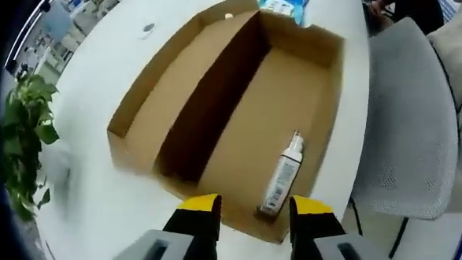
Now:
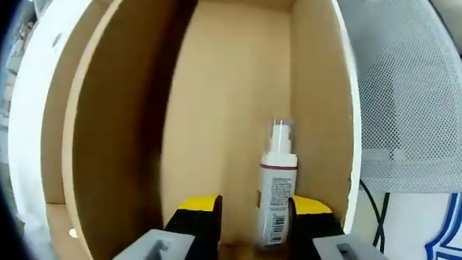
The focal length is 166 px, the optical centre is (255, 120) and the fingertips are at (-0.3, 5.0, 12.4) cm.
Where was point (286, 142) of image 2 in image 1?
[299, 146]
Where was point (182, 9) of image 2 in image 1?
[259, 50]
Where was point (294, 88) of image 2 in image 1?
[315, 118]
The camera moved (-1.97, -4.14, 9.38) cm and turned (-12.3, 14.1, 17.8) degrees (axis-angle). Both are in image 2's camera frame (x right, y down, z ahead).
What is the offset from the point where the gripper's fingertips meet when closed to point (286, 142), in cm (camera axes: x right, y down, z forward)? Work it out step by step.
In image 1: (299, 146)
Lens distortion: small
With the camera's turn undone = (299, 146) rotated by (12.3, -14.1, -17.8) degrees = (258, 102)
Disparity in y = 102 - 142 = -40 px
Pixels from centre = 102 - 120 = -18 px
Depth = (focal length * move down - pixels from centre * move ahead) / disparity = (166 * (-4.14) - (-18) * 9.38) / (-40) = (-687.24 - (-168.84)) / (-40) = -518.4 / (-40) = 13.0 cm
Right of the camera = (x - centre x) * depth / focal length = (286 - 255) * 13.0 / 166 = 2.4 cm
Down from the camera = (y - centre y) * depth / focal length = (142 - 120) * 13.0 / 166 = 1.7 cm
From the fingertips = (right, down, depth) - fingertips = (2.4, 1.7, 13.0) - (-0.3, 5.0, 12.4) = (2.7, -3.3, 0.6) cm
If I closed now, would that point be between the fingertips? no
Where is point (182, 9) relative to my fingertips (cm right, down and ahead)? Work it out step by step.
In image 1: (259, 50)
Lens distortion: too large to triangulate
Depth by eye ~ 15.5 cm
Right of the camera ~ -9.0 cm
Down from the camera ~ -13.5 cm
From the fingertips = (right, down, depth) - fingertips = (-9.0, -13.5, 15.5) - (-0.3, 5.0, 12.4) = (-8.7, -18.5, 3.1) cm
If I closed now, would that point be between the fingertips? no
